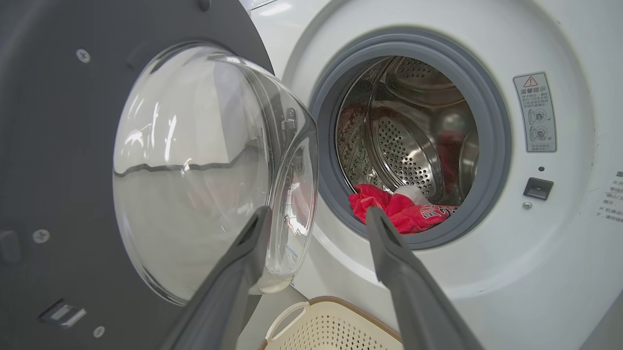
The distance separating the spot at (x=334, y=327) and the clothes located at (x=404, y=211) is roughly 0.295 m.
Checking the spot at (x=352, y=209) against the spot at (x=542, y=80), the farther from the camera turns out to be the spot at (x=352, y=209).
From the lens, the clothes located at (x=404, y=211) is about 0.427 m away.
The spot at (x=392, y=43) and the spot at (x=542, y=80) sit about 0.164 m from each other.
